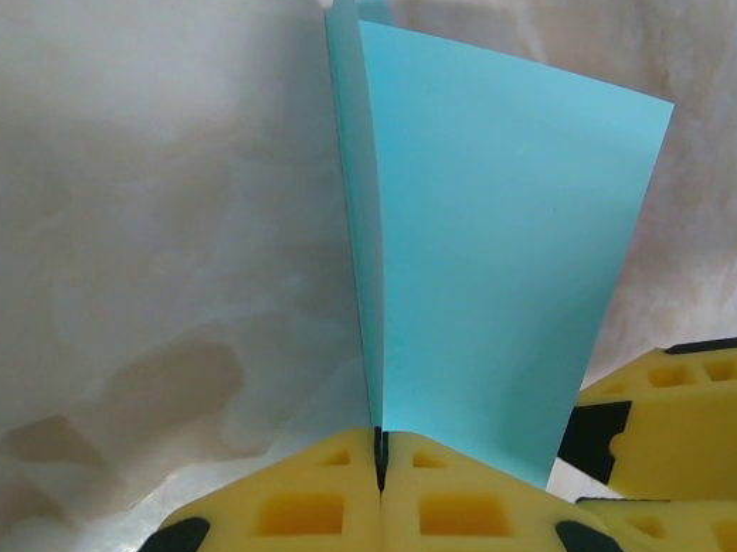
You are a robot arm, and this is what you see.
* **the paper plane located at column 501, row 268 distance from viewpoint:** 0.120 m
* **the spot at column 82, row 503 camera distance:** 0.095 m
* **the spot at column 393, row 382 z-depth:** 0.121 m
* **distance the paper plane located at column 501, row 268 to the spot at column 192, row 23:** 0.078 m
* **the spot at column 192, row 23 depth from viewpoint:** 0.101 m
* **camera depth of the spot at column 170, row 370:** 0.103 m
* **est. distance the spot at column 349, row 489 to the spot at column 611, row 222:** 0.080 m
